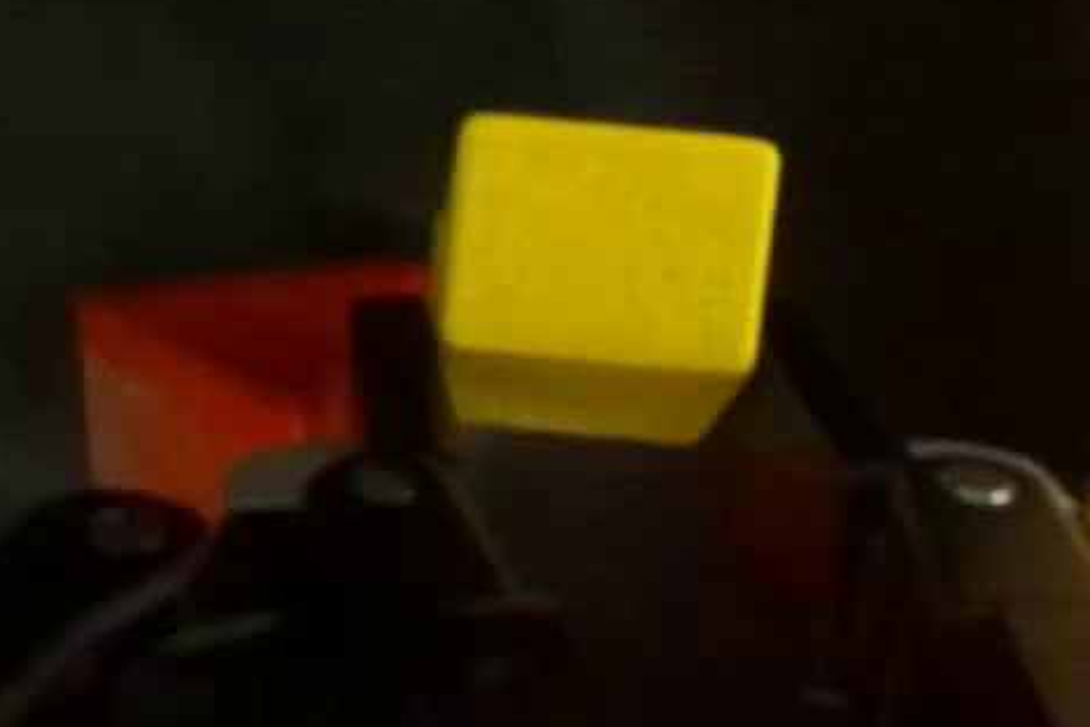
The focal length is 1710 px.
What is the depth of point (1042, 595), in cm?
10.7
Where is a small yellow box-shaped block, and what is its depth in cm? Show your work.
Pixel: (604, 245)
Endpoints: (438, 264), (765, 295)
Size in the image = sqrt((765 - 438)**2 + (295 - 264)**2) = 328 px
Physical size ~ 3.0 cm
Distance from the camera = focal length * physical size / size in the image = 1710 * 3.0 / 328 = 15.6 cm
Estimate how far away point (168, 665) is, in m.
0.12
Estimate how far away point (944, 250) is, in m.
0.19
